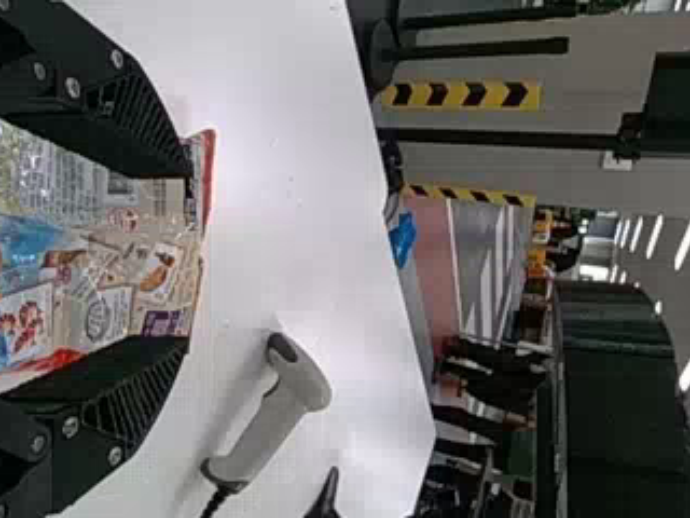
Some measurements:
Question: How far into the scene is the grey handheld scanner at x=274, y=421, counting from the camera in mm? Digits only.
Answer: 464

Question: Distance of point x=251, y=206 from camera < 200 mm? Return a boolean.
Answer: False

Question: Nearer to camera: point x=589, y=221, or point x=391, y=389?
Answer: point x=391, y=389

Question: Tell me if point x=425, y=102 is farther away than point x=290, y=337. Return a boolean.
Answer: True

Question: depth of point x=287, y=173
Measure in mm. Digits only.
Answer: 507

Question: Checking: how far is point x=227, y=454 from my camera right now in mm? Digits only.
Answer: 488

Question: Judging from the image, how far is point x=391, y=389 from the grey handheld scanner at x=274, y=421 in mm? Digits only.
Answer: 681

